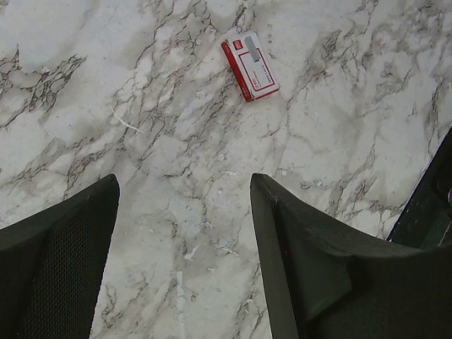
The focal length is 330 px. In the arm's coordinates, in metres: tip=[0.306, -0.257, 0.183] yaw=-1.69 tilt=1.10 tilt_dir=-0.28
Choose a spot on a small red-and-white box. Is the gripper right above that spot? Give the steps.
Small red-and-white box: at (243, 51)
Spot straight below the gripper: (137, 195)
Offset right in the image ≈ 0.102 m
Offset up in the image ≈ 0.148 m
Image right, in the arm's axes = (cos(yaw), sin(yaw)) = (cos(-1.69), sin(-1.69)) = (-0.119, -0.993)
Image up, in the arm's axes = (-sin(yaw), cos(yaw)) = (0.993, -0.119)
Move = offset right × image right + offset up × image up = 0.102 × (-0.119, -0.993) + 0.148 × (0.993, -0.119) = (0.135, -0.119) m
New position = tip + move = (0.306, -0.257) + (0.135, -0.119) = (0.441, -0.376) m
Length of the move = √(0.135² + (-0.119)²) = 0.180 m
Lined up (within 0.02 m)? 0.180 ≥ 0.02, so no
